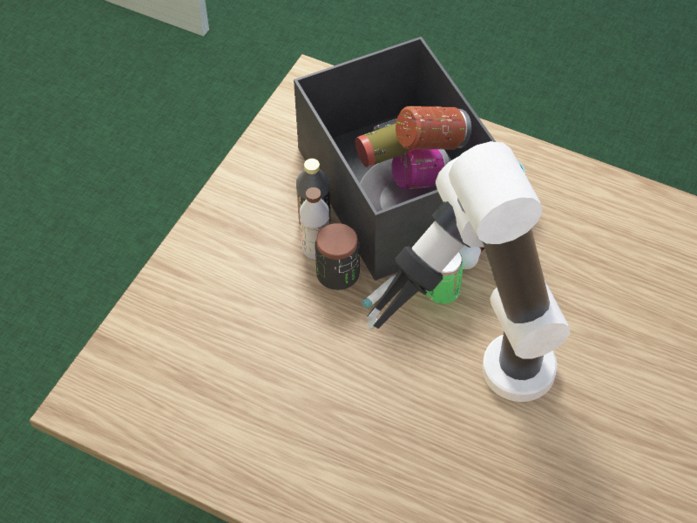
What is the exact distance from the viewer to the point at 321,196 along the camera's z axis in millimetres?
2519

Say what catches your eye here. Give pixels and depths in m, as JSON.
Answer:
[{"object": "jar", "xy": [433, 128], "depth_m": 2.452}]

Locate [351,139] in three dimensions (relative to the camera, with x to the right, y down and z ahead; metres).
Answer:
(0.007, -0.274, 2.757)

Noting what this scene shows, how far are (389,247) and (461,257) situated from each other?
0.481 ft

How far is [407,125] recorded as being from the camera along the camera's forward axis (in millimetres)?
2465

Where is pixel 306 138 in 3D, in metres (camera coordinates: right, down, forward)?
(-0.091, -0.267, 2.645)

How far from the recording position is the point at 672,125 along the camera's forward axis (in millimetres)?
3895

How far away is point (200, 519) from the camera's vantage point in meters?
3.123

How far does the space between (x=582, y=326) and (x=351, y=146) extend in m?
0.668

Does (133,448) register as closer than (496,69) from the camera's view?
Yes

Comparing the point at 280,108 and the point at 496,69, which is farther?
the point at 496,69

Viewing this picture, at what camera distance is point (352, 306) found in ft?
8.188

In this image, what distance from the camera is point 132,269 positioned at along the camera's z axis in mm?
3587

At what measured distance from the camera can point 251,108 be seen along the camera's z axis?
3959mm

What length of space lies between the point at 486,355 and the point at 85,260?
1621mm

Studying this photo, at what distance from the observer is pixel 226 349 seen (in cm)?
243.9

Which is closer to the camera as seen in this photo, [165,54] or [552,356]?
[552,356]

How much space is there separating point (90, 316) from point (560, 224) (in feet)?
4.914
